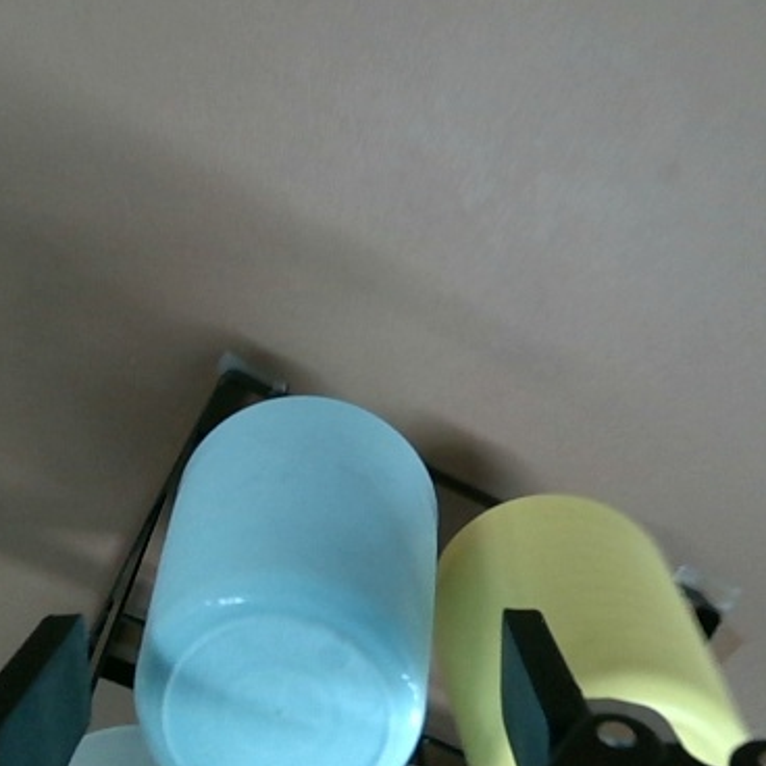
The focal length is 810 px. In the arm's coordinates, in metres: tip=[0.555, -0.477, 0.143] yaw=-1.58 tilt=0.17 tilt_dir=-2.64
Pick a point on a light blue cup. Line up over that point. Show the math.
Light blue cup: at (284, 665)
Going straight down, the gripper lands at: (297, 636)
Offset right in the image ≈ -0.003 m
Offset up in the image ≈ -0.001 m
Image right, in the arm's axes = (cos(yaw), sin(yaw)) = (cos(-1.58), sin(-1.58)) = (-0.009, -1.000)
Image up, in the arm's axes = (-sin(yaw), cos(yaw)) = (1.000, -0.009)
Move = offset right · image right + offset up · image up = -0.003 · (-0.009, -1.000) + (-0.001) · (1.000, -0.009) = (-0.001, 0.003) m
Target = tip + move = (0.555, -0.477) + (-0.001, 0.003) = (0.554, -0.474) m
Distance to move = √((-0.001)² + 0.003²) = 0.003 m
Already lined up (within 0.02 m)? 0.003 < 0.02, so yes
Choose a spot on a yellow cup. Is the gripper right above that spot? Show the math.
Yellow cup: at (565, 556)
Going straight down, the gripper lands at: (297, 636)
Offset right in the image ≈ 0.073 m
Offset up in the image ≈ -0.012 m, ignoring height (the point only appears above the landing spot because of the viewpoint)
Image right, in the arm's axes = (cos(yaw), sin(yaw)) = (cos(-1.58), sin(-1.58)) = (-0.009, -1.000)
Image up, in the arm's axes = (-sin(yaw), cos(yaw)) = (1.000, -0.009)
Move = offset right · image right + offset up · image up = 0.073 · (-0.009, -1.000) + (-0.012) · (1.000, -0.009) = (-0.013, -0.073) m
Target = tip + move = (0.555, -0.477) + (-0.013, -0.073) = (0.542, -0.550) m
Distance to move = √((-0.013)² + (-0.073)²) = 0.074 m
Lined up (within 0.02 m)? 0.074 ≥ 0.02, so no
